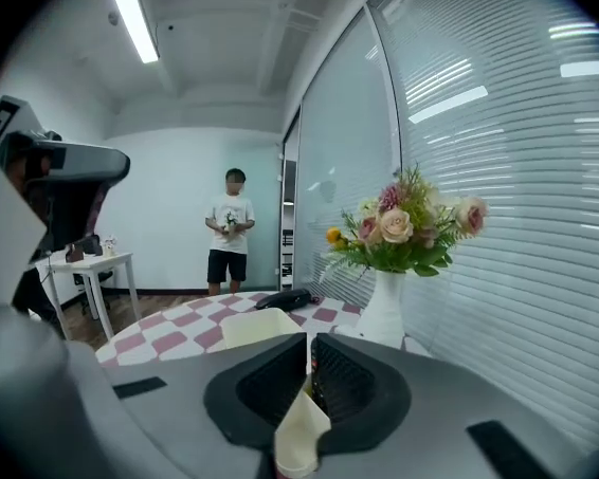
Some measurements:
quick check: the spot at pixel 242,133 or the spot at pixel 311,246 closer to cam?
spot at pixel 311,246
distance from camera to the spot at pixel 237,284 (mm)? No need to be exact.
1864
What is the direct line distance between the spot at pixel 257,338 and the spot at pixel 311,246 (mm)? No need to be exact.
808
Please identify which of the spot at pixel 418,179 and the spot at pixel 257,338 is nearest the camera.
spot at pixel 418,179
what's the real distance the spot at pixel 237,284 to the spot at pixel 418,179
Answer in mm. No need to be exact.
2031
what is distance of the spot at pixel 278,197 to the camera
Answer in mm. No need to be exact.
2289
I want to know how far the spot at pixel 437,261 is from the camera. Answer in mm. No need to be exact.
183
